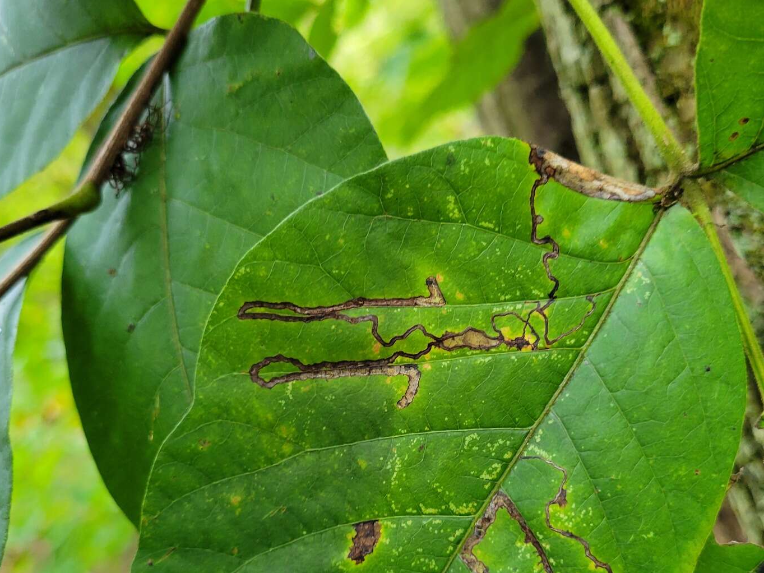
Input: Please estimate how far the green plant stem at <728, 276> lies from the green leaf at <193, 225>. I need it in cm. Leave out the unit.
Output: 7.7
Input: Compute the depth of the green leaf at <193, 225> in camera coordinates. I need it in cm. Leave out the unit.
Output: 12.8
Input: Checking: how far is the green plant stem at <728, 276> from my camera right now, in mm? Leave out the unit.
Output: 96
